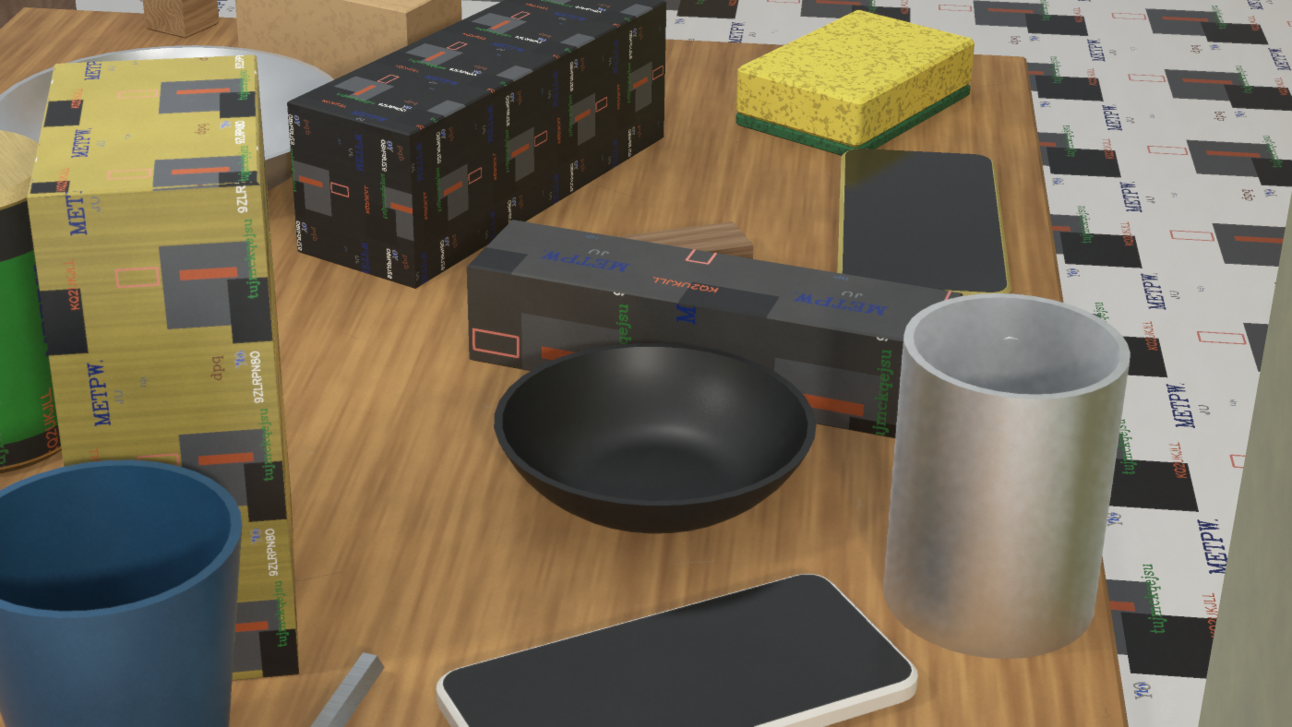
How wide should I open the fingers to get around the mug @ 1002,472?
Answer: Close to 6.9 centimetres.
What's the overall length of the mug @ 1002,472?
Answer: I make the mug @ 1002,472 about 11.9 centimetres.
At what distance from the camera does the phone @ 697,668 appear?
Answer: Roughly 66.8 centimetres from the viewpoint.
